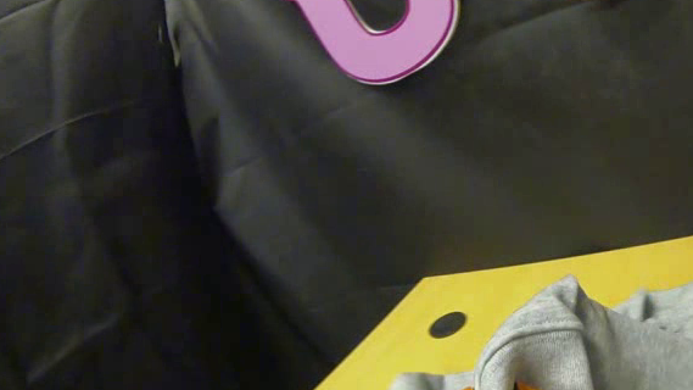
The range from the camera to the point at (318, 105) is 62 cm.
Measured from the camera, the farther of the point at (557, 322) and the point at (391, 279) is the point at (391, 279).
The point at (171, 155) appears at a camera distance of 80 cm.
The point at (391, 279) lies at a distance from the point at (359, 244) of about 10 cm.
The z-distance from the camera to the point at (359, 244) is 71 cm.
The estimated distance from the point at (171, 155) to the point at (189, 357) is 49 cm.
